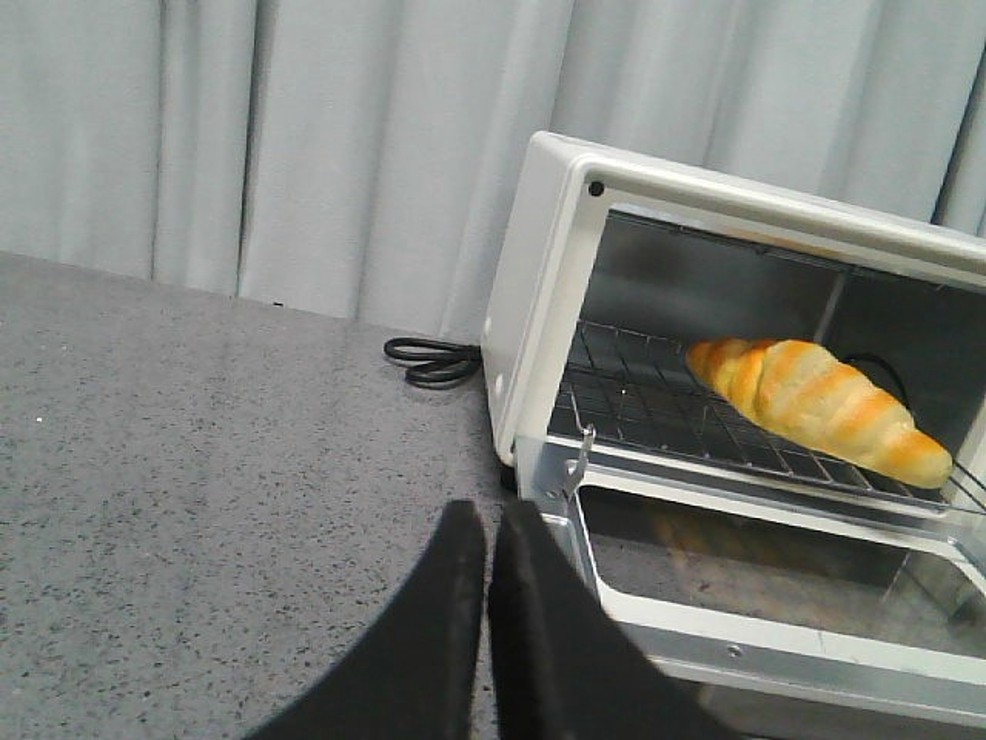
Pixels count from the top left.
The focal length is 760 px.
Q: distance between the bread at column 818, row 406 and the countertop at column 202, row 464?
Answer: Just about 337 mm.
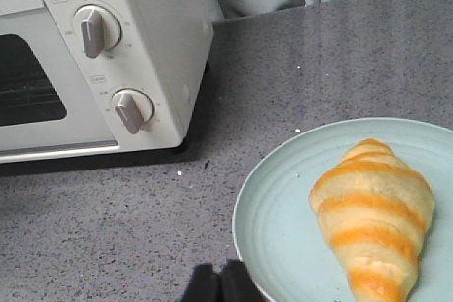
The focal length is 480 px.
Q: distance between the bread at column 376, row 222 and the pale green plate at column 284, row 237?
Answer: Just about 79 mm.
